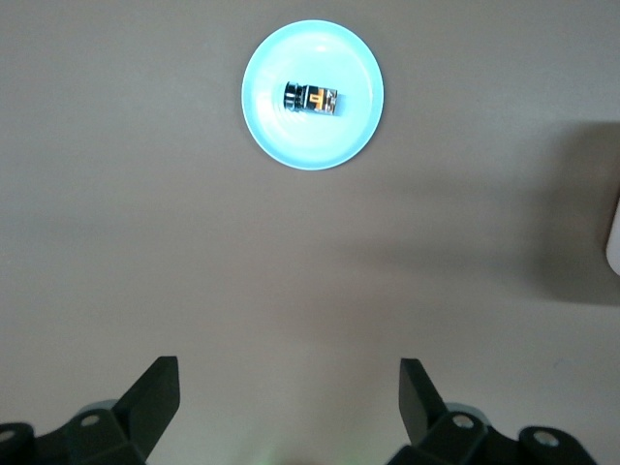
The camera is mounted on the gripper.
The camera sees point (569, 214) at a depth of 523 mm.
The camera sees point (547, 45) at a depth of 472 mm.
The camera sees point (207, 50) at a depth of 498 mm.
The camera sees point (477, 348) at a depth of 581 mm.
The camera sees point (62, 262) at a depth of 586 mm.
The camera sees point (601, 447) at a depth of 612 mm.
